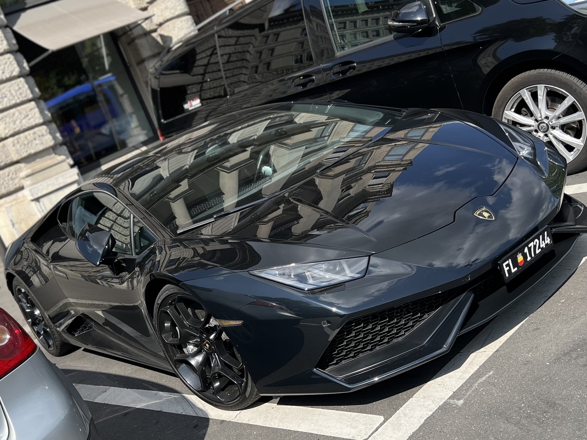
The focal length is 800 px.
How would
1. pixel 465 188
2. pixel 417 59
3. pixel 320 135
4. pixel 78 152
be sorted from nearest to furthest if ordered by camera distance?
pixel 465 188 → pixel 320 135 → pixel 417 59 → pixel 78 152

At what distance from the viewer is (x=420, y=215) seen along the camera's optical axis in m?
3.47

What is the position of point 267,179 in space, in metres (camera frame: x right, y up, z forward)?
(-0.14, 0.21, 4.14)

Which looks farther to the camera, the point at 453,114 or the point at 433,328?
the point at 453,114

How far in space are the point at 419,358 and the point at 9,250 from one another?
385cm

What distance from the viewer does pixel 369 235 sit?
11.1 ft

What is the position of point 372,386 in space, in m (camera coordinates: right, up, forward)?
(0.36, -0.77, 3.65)

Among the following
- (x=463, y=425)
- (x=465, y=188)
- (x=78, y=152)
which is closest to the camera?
(x=463, y=425)

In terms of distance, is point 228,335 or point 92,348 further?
point 92,348

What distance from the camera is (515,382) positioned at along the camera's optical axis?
10.6 ft

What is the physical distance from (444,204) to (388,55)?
2.73 metres

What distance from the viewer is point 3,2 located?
43.1 feet

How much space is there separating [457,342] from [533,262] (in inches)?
21.0

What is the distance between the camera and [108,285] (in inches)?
170

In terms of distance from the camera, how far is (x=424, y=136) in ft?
13.8

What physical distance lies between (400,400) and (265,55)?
4039 millimetres

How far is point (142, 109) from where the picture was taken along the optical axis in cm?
1515

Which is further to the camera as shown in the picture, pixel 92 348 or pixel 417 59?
pixel 417 59

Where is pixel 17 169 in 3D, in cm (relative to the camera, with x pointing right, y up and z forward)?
(-425, 78, 1225)

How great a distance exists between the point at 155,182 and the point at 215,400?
124 cm

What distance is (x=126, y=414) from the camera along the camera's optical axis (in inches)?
171

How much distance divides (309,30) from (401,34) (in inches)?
33.7

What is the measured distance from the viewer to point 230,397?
3.79 meters
